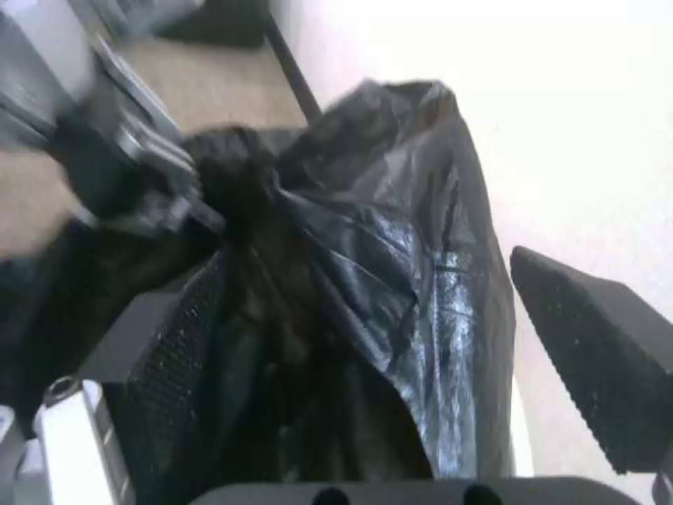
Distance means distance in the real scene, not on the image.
Give an estimate of the distance between the point at (18, 187) and the point at (36, 231).

about 8.0 cm

Pick the farther one: the point at (18, 187) or the point at (604, 241).

the point at (18, 187)

What's the distance from my viewpoint to the point at (631, 177)?

about 35.1 cm

